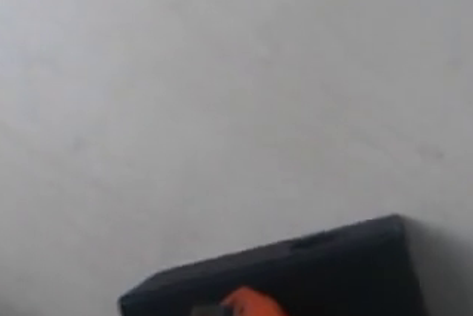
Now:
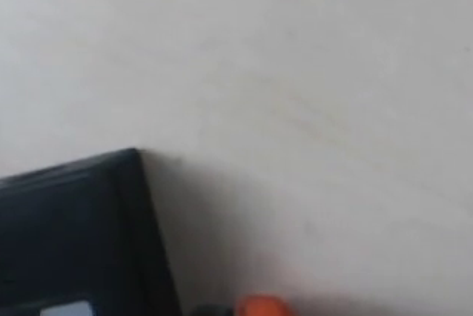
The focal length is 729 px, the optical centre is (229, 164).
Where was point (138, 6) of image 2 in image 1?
[466, 149]
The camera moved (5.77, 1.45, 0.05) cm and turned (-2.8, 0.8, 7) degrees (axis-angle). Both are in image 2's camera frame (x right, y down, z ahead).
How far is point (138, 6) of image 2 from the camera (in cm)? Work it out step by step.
Same point in image 1: (466, 149)
Lens distortion: small
With the camera's turn undone = (466, 149) rotated by (2.8, -0.8, -7) degrees = (450, 85)
Shift in x = 450 − 138 = 312 px
Pixels from centre = 450 − 229 = 221 px
Depth = (focal length × move right − pixels from centre × move ahead) ÷ shift = (729 × 5.77 − 221 × 0.05) ÷ 312 = (4206.33 − 11.05) ÷ 312 = 4195.28 ÷ 312 = 13.4 cm
